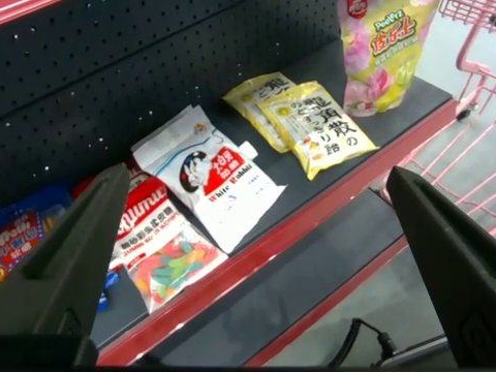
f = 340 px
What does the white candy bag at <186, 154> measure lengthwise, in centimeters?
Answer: ~22.1 centimetres.
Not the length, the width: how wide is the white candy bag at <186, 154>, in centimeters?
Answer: ~12.3 centimetres.
